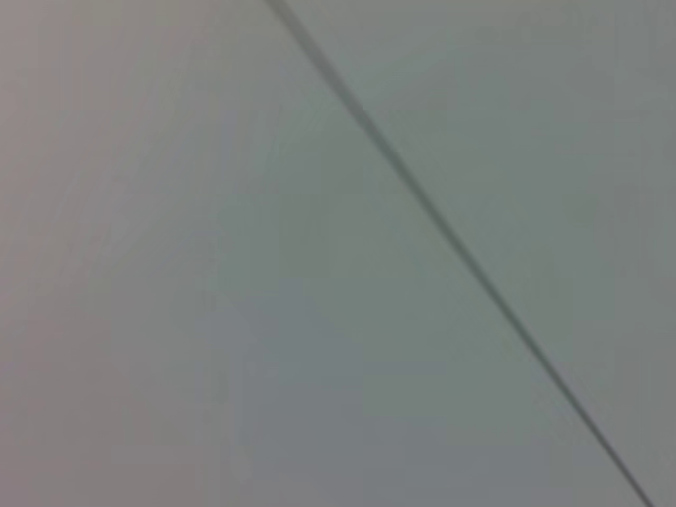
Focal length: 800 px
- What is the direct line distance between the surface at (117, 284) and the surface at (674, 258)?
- Just about 29.3 centimeters.
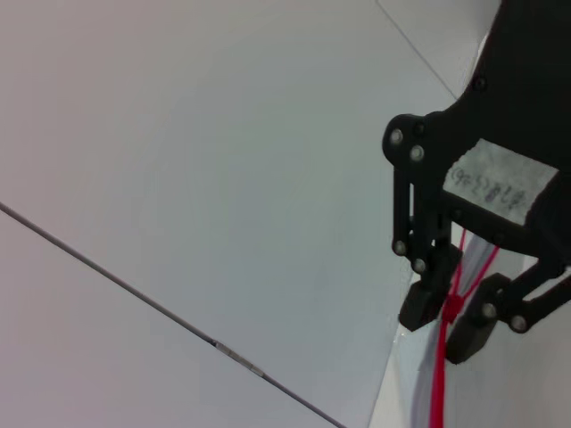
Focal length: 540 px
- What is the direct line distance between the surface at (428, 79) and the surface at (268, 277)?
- Just about 31.5 centimeters.
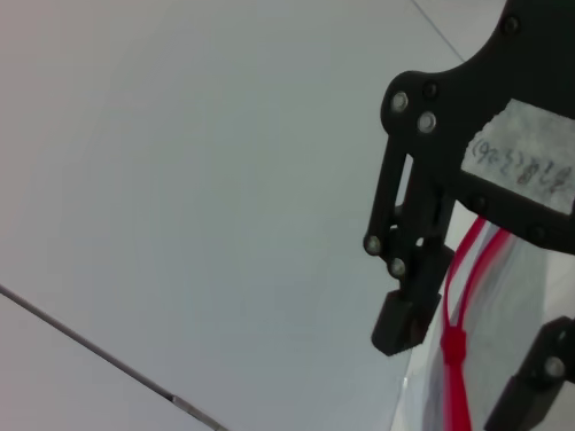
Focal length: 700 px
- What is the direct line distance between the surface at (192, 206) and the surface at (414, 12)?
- Just about 29.7 centimeters.
